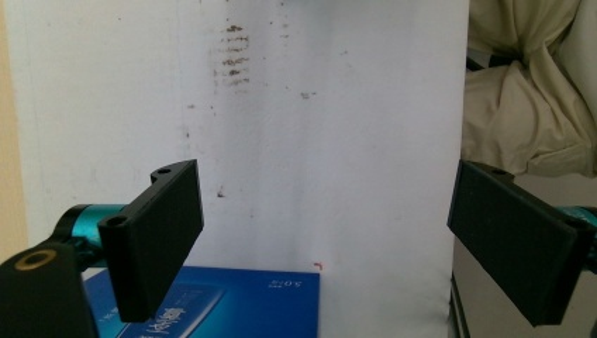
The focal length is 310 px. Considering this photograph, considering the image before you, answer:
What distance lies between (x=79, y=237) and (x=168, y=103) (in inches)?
11.62

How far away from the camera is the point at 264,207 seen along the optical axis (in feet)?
1.119

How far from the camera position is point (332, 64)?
0.318m

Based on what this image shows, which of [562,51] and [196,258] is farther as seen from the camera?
[562,51]

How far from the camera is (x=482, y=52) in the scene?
0.502 m

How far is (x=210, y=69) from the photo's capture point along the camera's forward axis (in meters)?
0.330

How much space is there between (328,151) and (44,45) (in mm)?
343

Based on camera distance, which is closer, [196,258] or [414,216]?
[414,216]

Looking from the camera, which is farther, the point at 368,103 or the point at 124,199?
the point at 124,199

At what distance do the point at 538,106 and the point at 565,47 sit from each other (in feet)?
0.274

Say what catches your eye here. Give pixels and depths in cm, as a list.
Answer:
- box (233, 302): 28.2 cm

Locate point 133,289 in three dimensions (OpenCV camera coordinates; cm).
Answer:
(-3.8, 2.8, 7.0)

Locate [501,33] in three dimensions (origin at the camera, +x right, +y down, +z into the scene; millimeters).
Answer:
(300, -201, 447)

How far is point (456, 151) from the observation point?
317mm

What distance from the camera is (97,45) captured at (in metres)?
0.338

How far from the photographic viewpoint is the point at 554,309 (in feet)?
0.227

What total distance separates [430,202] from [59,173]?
1.397 ft

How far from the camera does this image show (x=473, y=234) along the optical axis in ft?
0.306
